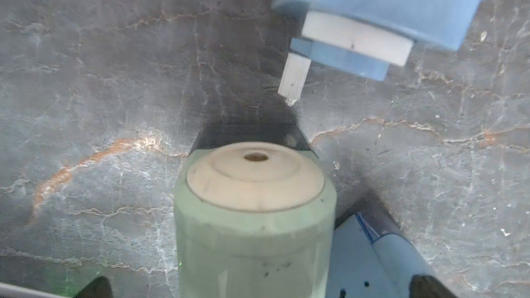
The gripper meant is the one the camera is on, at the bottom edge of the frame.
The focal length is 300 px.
I want to touch the green pencil sharpener at [252, 238]. How should I move, in my own frame?
[A] left: 0.2 cm, down: 2.5 cm, back: 0.2 cm
[B] left: 0.2 cm, up: 2.5 cm, back: 0.2 cm
-> B
